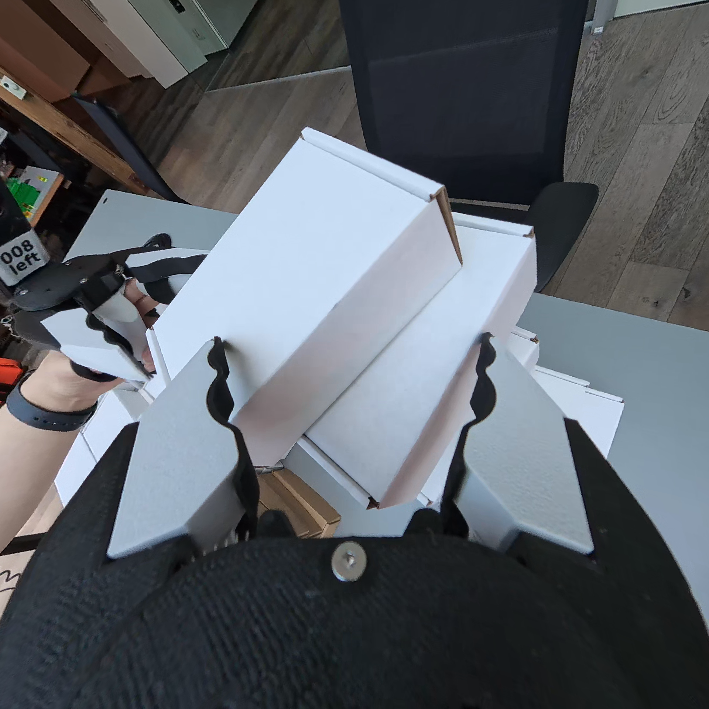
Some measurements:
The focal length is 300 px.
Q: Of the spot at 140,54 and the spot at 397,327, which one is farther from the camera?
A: the spot at 140,54
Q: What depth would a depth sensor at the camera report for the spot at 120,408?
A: about 565 mm
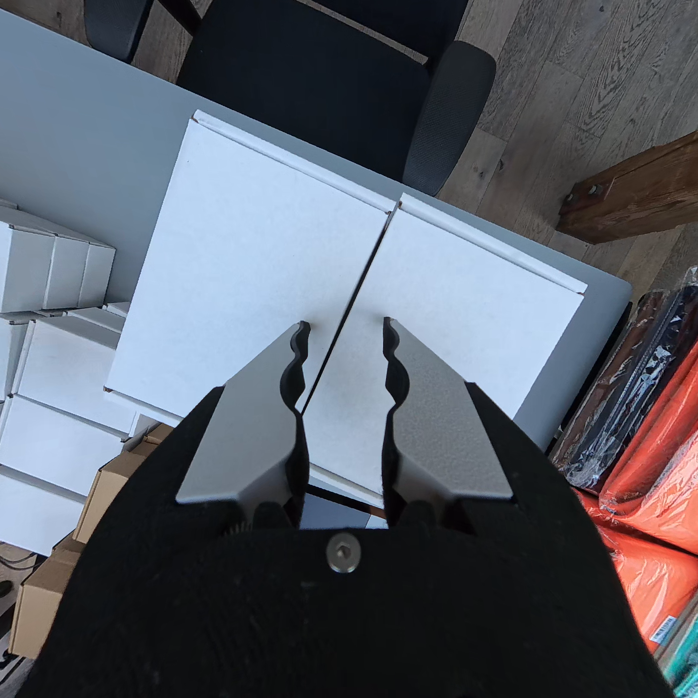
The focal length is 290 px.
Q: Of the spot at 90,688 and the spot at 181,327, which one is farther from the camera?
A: the spot at 181,327
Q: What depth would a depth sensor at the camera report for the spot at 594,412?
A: about 497 mm
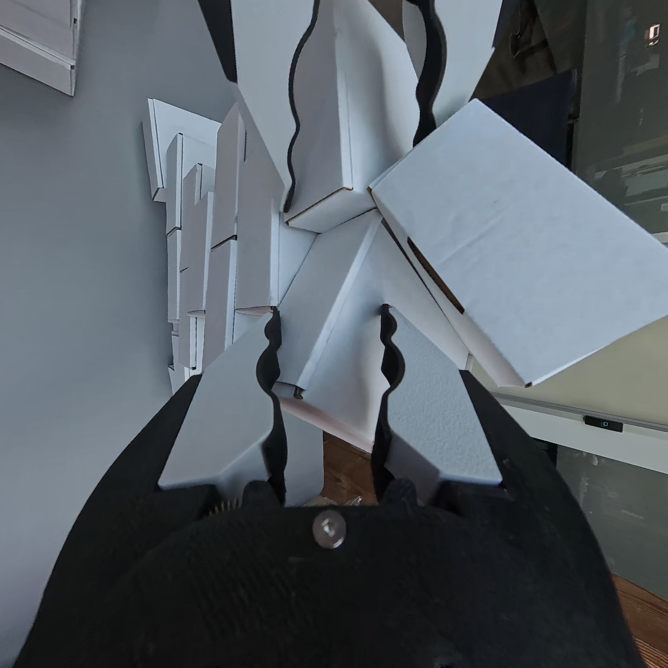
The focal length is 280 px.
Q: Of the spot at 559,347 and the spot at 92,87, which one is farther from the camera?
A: the spot at 92,87
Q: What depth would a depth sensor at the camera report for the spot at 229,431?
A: about 72 mm
